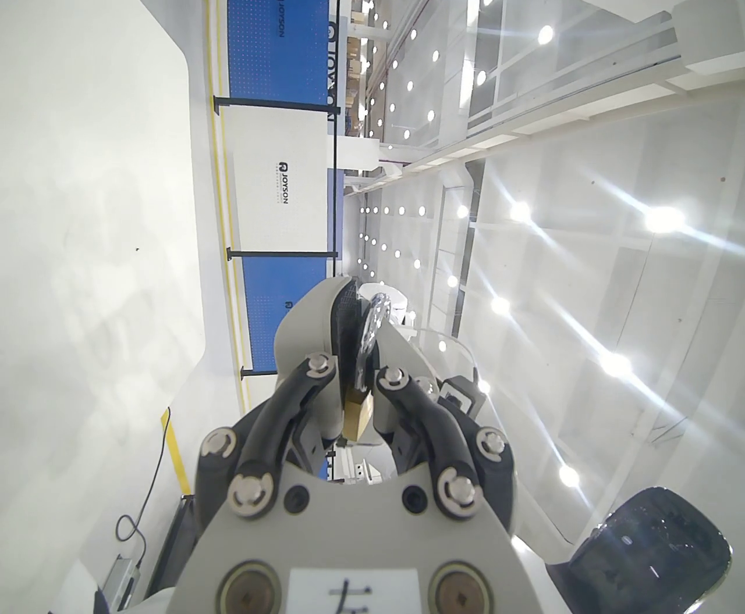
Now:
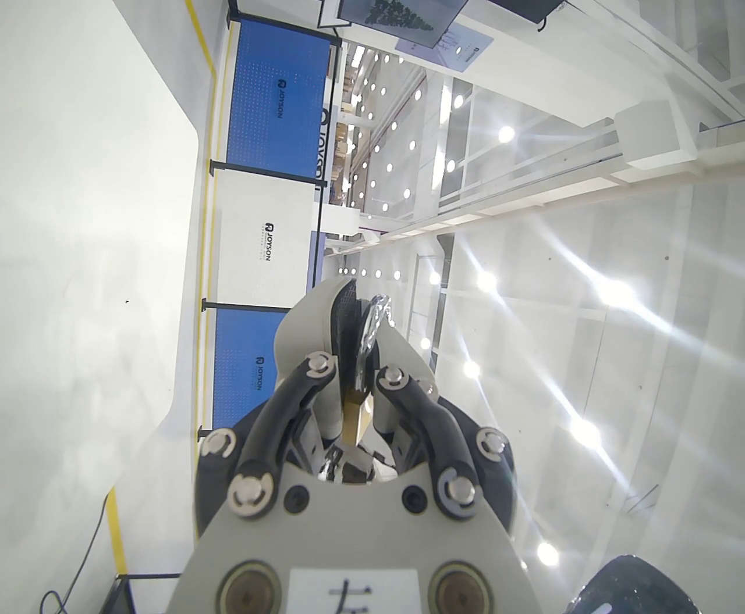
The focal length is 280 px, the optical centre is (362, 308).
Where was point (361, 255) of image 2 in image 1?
[382, 192]
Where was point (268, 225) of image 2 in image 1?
[281, 165]
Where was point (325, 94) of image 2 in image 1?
[331, 4]
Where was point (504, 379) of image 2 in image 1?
[534, 314]
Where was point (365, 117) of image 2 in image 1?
[380, 27]
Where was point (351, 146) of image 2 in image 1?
[366, 64]
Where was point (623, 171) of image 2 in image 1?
[680, 77]
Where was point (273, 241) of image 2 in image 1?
[289, 182]
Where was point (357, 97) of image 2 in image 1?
[369, 4]
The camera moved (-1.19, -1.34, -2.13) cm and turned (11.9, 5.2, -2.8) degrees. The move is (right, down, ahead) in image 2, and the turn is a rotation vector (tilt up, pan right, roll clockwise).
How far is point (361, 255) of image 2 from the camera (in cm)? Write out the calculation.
Match in image 1: (382, 192)
Lens distortion: small
Without the rotation = (382, 192) rotated by (-11.9, -5.2, 2.8) degrees = (360, 256)
Parallax in x = 360 - 361 = -1 px, too small to triangulate
Depth ≈ 1276.6 cm
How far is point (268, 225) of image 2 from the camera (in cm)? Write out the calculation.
Match in image 1: (281, 165)
Lens distortion: small
Without the rotation = (281, 165) rotated by (-11.9, -5.2, 2.8) degrees = (266, 225)
Parallax in x = 266 - 268 = -2 px, too small to triangulate
Depth ≈ 286.2 cm
